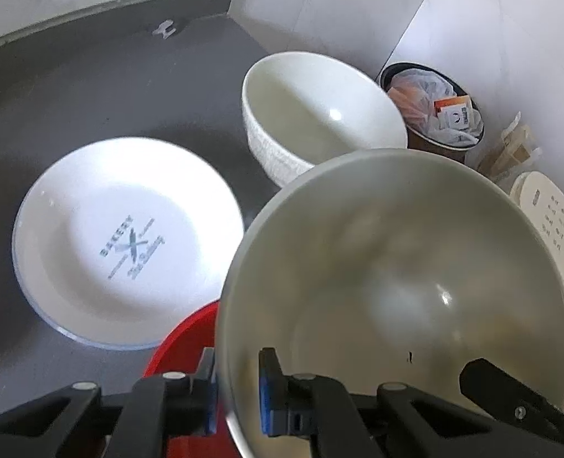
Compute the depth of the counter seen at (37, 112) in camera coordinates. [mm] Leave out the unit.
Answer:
353
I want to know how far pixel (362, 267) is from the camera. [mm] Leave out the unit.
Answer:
195
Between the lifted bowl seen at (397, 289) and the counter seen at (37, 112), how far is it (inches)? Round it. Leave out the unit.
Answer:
15
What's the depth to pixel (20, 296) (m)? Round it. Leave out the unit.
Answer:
0.27
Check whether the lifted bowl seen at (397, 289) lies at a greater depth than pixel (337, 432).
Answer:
Yes
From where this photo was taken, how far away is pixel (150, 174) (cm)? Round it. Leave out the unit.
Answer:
33
